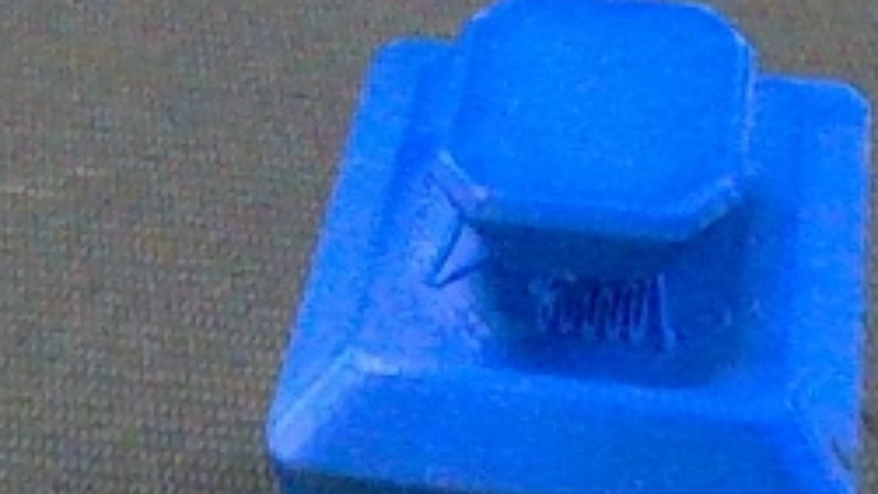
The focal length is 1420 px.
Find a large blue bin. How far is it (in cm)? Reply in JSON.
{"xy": [571, 401], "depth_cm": 10.9}
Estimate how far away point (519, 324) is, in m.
0.113
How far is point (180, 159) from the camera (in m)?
0.222
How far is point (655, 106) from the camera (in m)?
0.108
